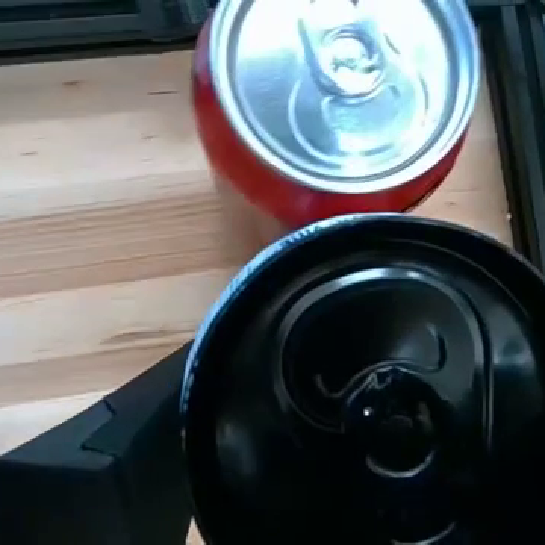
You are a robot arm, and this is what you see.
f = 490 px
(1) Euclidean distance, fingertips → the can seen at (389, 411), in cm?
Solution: 4.0 cm
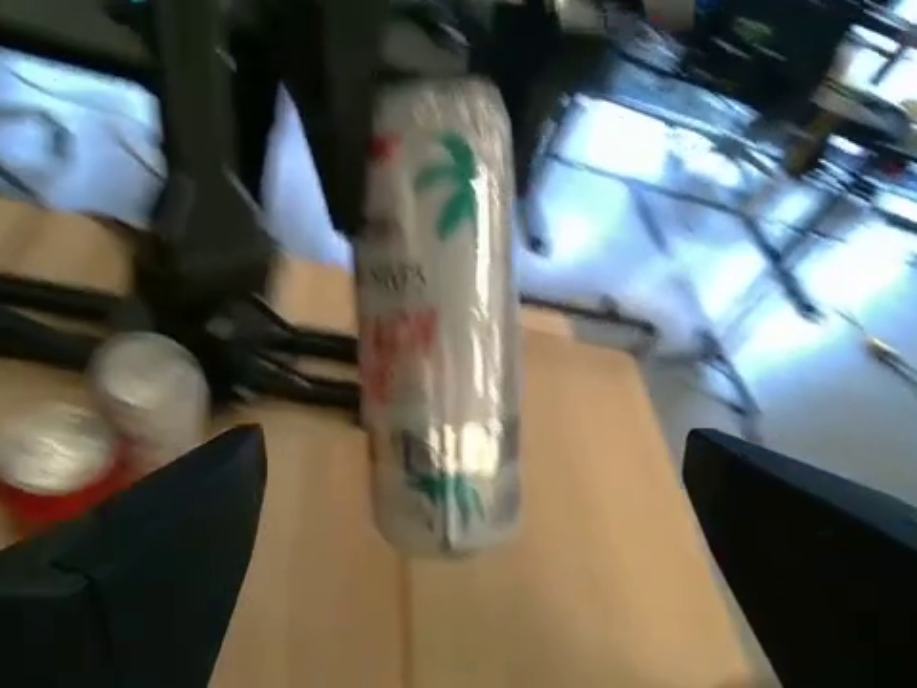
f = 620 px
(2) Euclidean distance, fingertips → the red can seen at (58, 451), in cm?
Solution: 29.7 cm
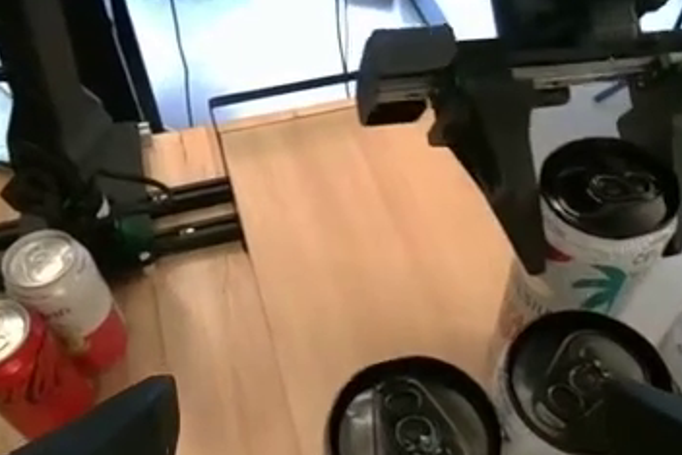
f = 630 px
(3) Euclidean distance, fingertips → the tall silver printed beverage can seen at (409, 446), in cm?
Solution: 8.6 cm
